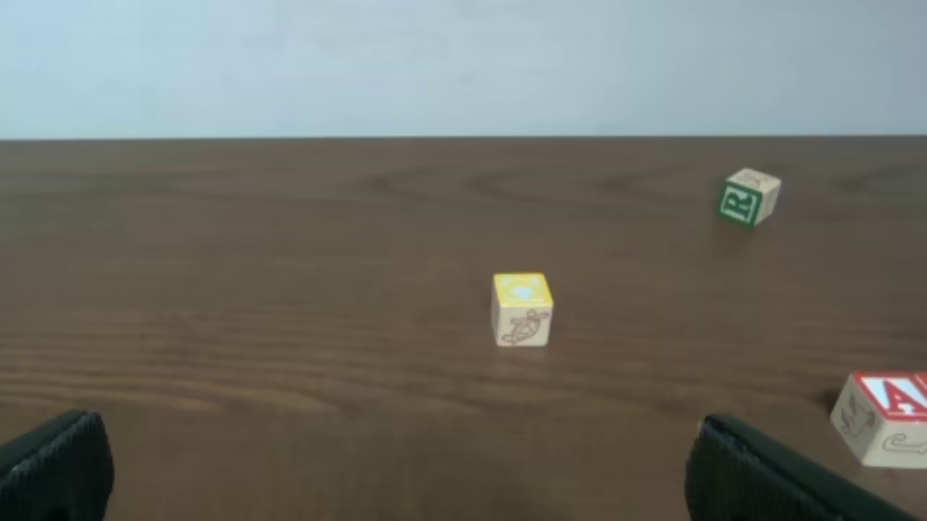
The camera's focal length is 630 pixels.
Q: distance from camera to the block at (519, 288)? I need it in inches.
A: 14.0 inches
Q: Relative to the hand, does the block at (519, 288) fall on the left or right?
A: Right
